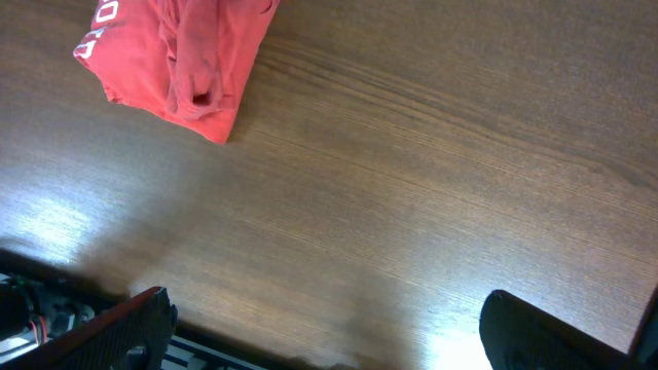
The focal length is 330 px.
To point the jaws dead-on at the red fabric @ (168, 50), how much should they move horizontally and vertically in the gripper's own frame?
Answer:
Left 159 mm, up 55 mm.
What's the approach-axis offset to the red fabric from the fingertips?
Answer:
282 mm.
